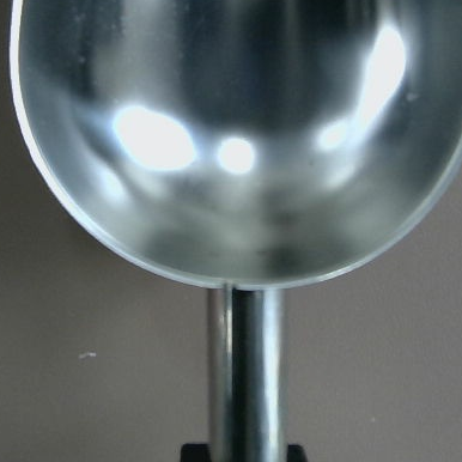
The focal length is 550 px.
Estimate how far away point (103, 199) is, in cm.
13.0
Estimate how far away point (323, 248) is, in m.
0.126
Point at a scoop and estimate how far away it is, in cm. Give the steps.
Pixel: (249, 66)
Edges: (43, 174), (454, 174)
Span in the image = 454 - 43 = 411 px
Real span ≈ 9.6 cm
Depth = focal length · real span / span in the image = 550 · 9.6 / 411 = 12.8 cm
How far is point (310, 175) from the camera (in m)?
0.137
